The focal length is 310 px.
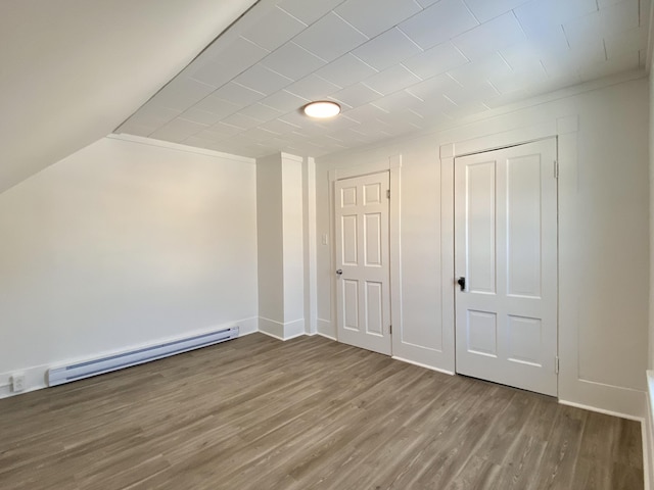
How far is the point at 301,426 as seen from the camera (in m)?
2.28

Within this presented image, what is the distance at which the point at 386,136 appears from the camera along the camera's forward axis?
343 cm

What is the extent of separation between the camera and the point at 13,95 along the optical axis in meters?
0.96

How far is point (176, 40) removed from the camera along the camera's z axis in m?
1.50

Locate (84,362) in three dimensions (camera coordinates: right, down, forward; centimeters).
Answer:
(-237, 115, 306)

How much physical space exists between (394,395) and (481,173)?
214 cm

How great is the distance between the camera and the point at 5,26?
23.7 inches

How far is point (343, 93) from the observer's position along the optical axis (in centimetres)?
241

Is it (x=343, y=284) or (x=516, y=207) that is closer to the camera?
(x=516, y=207)

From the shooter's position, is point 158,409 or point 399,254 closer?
point 158,409

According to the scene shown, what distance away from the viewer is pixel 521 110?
264cm

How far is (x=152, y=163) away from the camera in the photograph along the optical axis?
11.7 ft

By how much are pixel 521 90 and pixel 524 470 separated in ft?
8.61

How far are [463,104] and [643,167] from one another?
132 cm

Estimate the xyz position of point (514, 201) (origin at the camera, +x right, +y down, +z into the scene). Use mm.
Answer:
(1617, -374, 2705)

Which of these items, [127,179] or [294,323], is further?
[294,323]

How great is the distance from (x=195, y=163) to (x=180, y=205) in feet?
1.86

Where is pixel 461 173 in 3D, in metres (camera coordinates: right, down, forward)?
(1.29, -0.69, 3.00)

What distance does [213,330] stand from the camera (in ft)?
13.3

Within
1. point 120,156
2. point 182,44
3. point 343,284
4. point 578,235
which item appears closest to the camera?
point 182,44

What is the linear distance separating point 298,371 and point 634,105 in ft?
11.4

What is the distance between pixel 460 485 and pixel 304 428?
3.42 ft

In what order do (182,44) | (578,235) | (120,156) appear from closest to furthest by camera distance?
1. (182,44)
2. (578,235)
3. (120,156)
